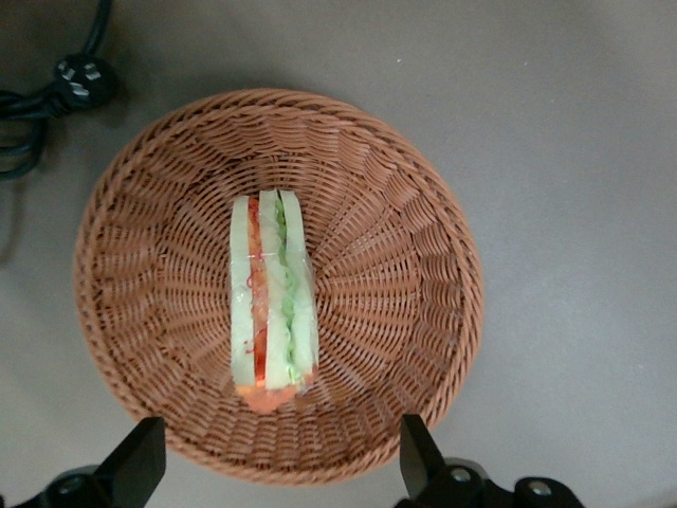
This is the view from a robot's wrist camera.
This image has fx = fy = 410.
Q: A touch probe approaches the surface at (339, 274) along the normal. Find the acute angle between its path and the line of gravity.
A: 4 degrees
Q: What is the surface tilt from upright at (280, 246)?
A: 50 degrees
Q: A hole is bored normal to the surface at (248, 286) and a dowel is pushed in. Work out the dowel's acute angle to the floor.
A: 69 degrees
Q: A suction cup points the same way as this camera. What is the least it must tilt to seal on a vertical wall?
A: 78 degrees
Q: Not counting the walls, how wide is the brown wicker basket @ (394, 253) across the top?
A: 267 millimetres
